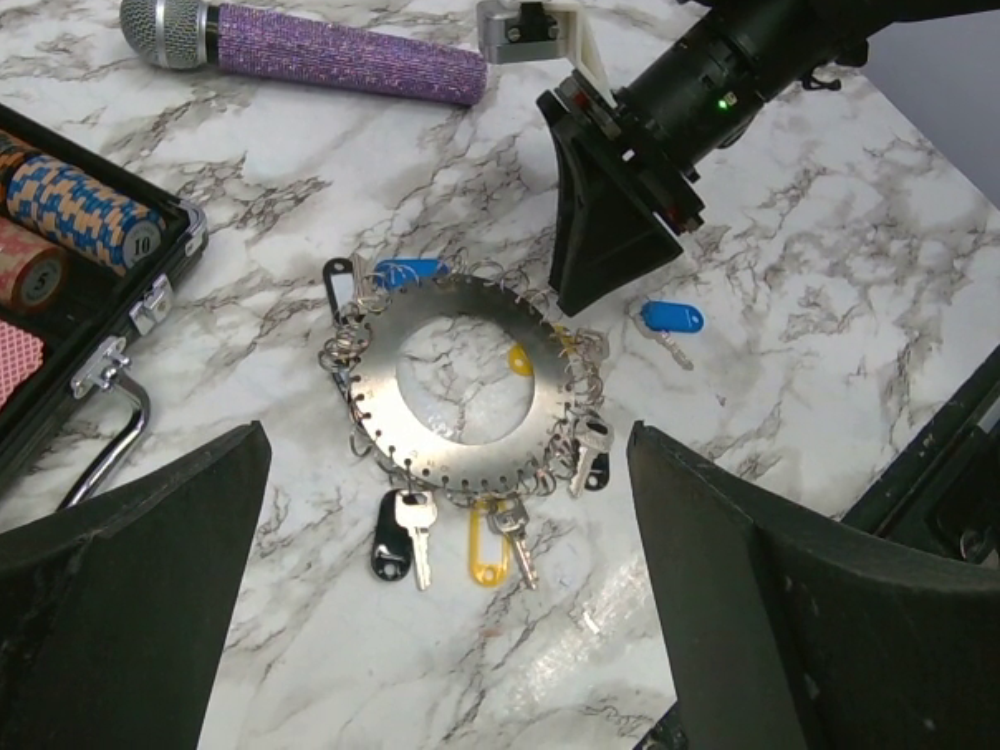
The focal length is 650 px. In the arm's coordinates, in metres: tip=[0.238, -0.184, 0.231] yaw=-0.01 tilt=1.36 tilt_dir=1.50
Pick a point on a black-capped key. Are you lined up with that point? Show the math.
Black-capped key: pixel (391, 552)
Spot straight below the gripper: (361, 580)
Offset right in the image ≈ 0.014 m
Offset up in the image ≈ 0.014 m
Image right, in the arm's axes = (cos(yaw), sin(yaw)) = (cos(-0.01), sin(-0.01)) = (1.000, -0.010)
Image up, in the arm's axes = (-sin(yaw), cos(yaw)) = (0.010, 1.000)
Move = offset right · image right + offset up · image up = 0.014 · (1.000, -0.010) + 0.014 · (0.010, 1.000) = (0.014, 0.014) m
Goal = tip + move = (0.238, -0.184) + (0.014, 0.014) = (0.252, -0.170) m
Distance to move = √(0.014² + 0.014²) = 0.01980 m
Lined up (within 0.02 m)? 0.01980 < 0.02, so yes
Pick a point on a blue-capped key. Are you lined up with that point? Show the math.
Blue-capped key: pixel (674, 318)
Spot straight below the gripper: (361, 580)
Offset right in the image ≈ 0.202 m
Offset up in the image ≈ 0.179 m
Image right, in the arm's axes = (cos(yaw), sin(yaw)) = (cos(-0.01), sin(-0.01)) = (1.000, -0.010)
Image up, in the arm's axes = (-sin(yaw), cos(yaw)) = (0.010, 1.000)
Move = offset right · image right + offset up · image up = 0.202 · (1.000, -0.010) + 0.179 · (0.010, 1.000) = (0.204, 0.177) m
Goal = tip + move = (0.238, -0.184) + (0.204, 0.177) = (0.442, -0.007) m
Distance to move = √(0.204² + 0.177²) = 0.270 m
Lined up (within 0.02 m)? 0.270 ≥ 0.02, so no
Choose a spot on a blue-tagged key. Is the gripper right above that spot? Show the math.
Blue-tagged key: pixel (394, 270)
Spot straight below the gripper: (361, 580)
Offset right in the image ≈ 0.006 m
Offset up in the image ≈ 0.185 m
Image right, in the arm's axes = (cos(yaw), sin(yaw)) = (cos(-0.01), sin(-0.01)) = (1.000, -0.010)
Image up, in the arm's axes = (-sin(yaw), cos(yaw)) = (0.010, 1.000)
Move = offset right · image right + offset up · image up = 0.006 · (1.000, -0.010) + 0.185 · (0.010, 1.000) = (0.008, 0.185) m
Goal = tip + move = (0.238, -0.184) + (0.008, 0.185) = (0.246, 0.001) m
Distance to move = √(0.008² + 0.185²) = 0.185 m
Lined up (within 0.02 m)? 0.185 ≥ 0.02, so no
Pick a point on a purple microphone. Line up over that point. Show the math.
Purple microphone: pixel (174, 28)
Spot straight below the gripper: (361, 580)
Offset right in the image ≈ -0.145 m
Offset up in the image ≈ 0.316 m
Image right, in the arm's axes = (cos(yaw), sin(yaw)) = (cos(-0.01), sin(-0.01)) = (1.000, -0.010)
Image up, in the arm's axes = (-sin(yaw), cos(yaw)) = (0.010, 1.000)
Move = offset right · image right + offset up · image up = -0.145 · (1.000, -0.010) + 0.316 · (0.010, 1.000) = (-0.142, 0.317) m
Goal = tip + move = (0.238, -0.184) + (-0.142, 0.317) = (0.096, 0.133) m
Distance to move = √((-0.142)² + 0.317²) = 0.347 m
Lined up before moving (within 0.02 m)? 0.347 ≥ 0.02, so no
